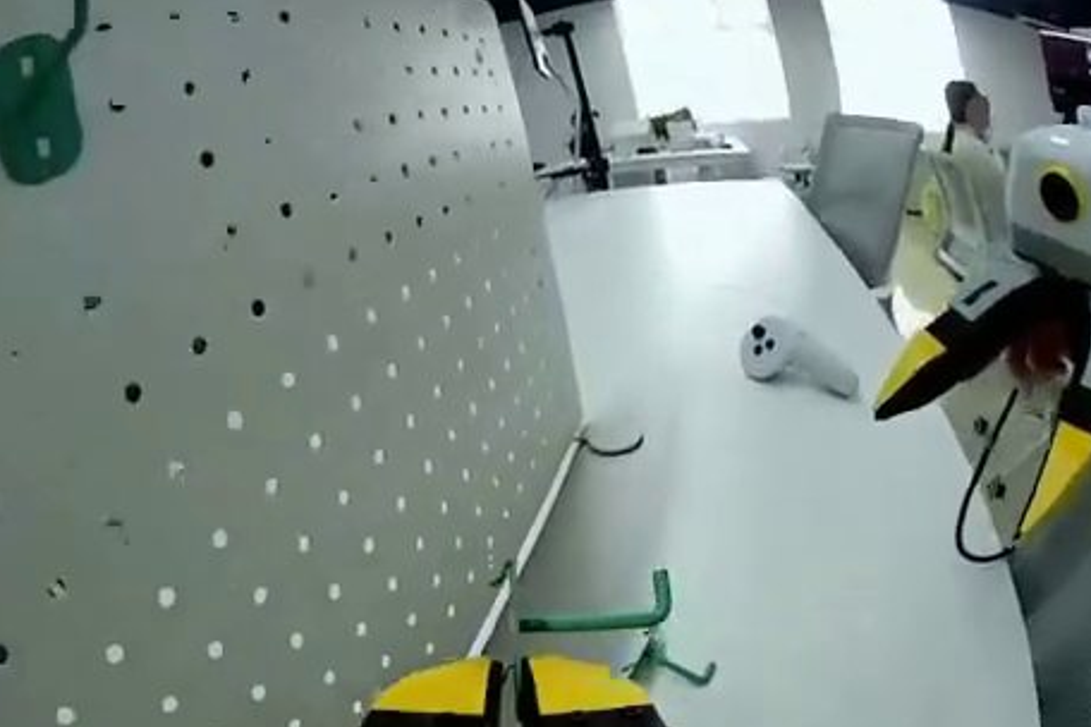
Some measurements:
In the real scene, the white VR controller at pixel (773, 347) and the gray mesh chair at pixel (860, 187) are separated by 77 cm, point to point.
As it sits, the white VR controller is 5 cm tall.
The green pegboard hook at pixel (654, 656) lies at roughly 25 cm from the camera.
